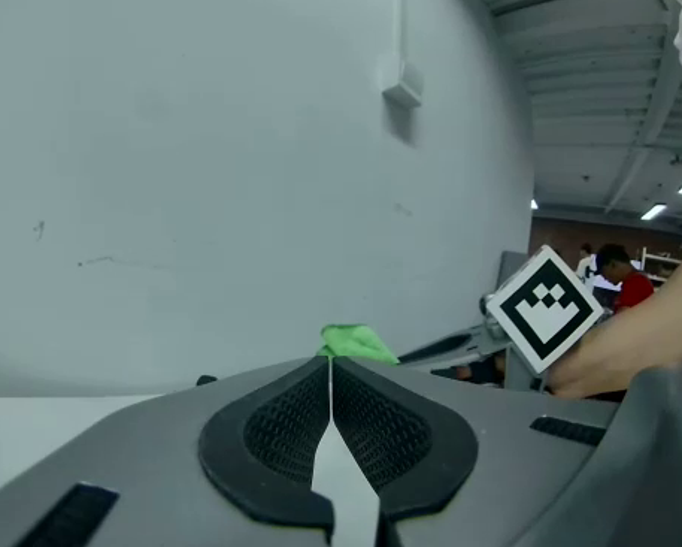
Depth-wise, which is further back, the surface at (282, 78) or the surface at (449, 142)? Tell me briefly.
I'd go with the surface at (449, 142).

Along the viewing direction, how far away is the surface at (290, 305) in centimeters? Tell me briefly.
Roughly 35.3 centimetres.

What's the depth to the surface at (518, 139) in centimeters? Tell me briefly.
The surface at (518, 139) sits about 107.6 centimetres away.

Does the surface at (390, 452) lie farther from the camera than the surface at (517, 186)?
nope

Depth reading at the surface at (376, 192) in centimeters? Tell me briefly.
The surface at (376, 192) sits about 41.5 centimetres away.

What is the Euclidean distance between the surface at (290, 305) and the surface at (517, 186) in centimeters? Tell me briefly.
They're about 146.4 centimetres apart.

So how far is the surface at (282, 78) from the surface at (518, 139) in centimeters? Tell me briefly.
They're about 155.9 centimetres apart.

